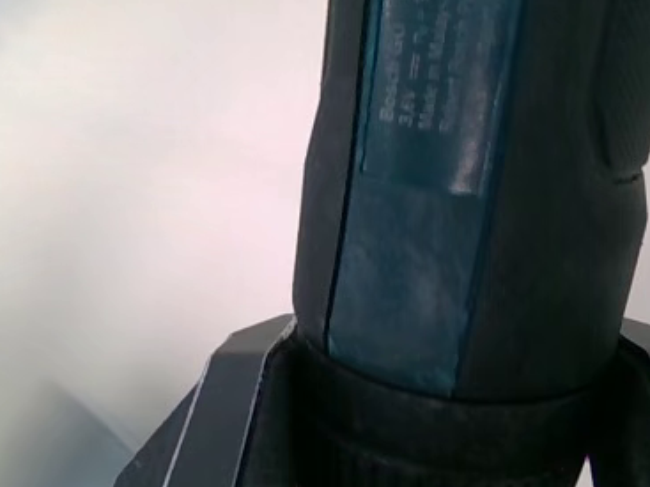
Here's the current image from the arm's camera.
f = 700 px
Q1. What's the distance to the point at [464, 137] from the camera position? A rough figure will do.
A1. 63mm.

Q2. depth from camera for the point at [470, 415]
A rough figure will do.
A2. 69mm.

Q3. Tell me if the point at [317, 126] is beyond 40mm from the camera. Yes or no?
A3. Yes.

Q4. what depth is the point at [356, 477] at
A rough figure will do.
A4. 76mm.

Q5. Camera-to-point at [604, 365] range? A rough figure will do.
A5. 73mm.

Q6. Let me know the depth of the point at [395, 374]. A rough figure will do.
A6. 70mm.

